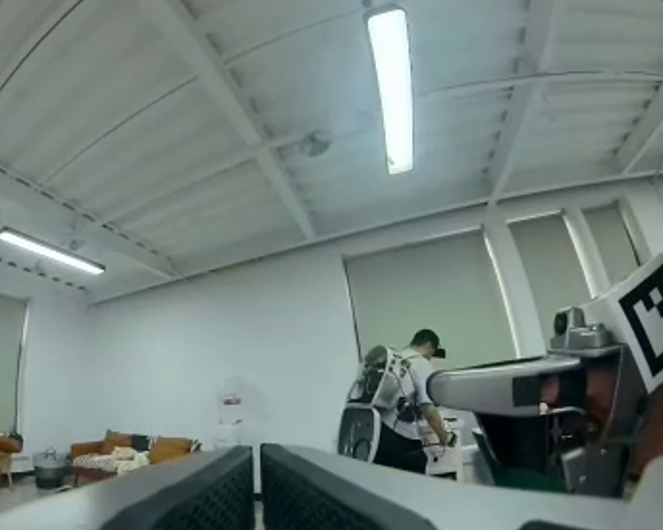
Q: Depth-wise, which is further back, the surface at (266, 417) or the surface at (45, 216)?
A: The surface at (266, 417).
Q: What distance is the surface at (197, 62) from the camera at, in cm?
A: 117 centimeters.
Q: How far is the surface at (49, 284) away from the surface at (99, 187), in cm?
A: 264 centimeters.
